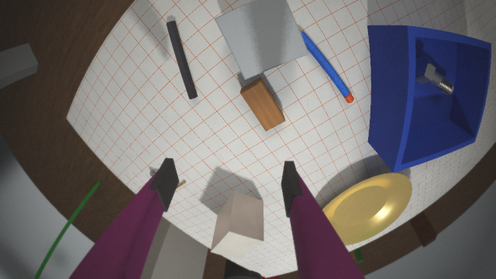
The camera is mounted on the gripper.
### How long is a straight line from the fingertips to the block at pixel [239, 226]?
10.4 cm

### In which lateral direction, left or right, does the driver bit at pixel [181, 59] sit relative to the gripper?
Left

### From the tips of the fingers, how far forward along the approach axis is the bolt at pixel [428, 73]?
4.7 cm

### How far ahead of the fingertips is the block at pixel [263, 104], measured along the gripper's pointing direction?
6.3 cm

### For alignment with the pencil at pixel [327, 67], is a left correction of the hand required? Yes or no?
No

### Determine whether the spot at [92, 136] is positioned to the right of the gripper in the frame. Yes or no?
No

